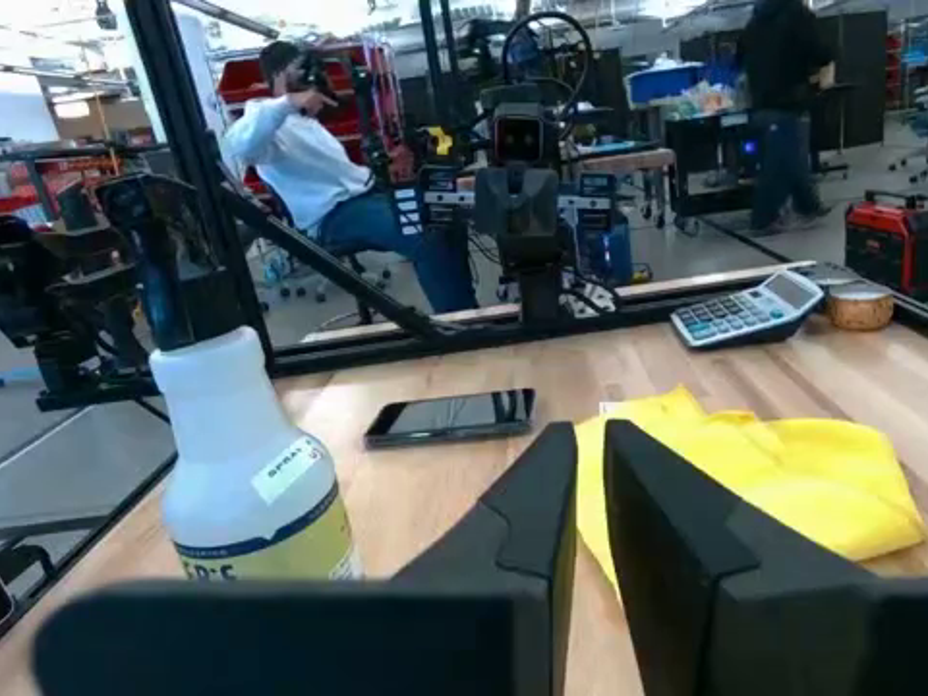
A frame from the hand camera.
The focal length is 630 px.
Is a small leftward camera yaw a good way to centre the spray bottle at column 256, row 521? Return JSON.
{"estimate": "yes"}
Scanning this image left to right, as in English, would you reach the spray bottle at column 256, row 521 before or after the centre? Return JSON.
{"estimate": "before"}
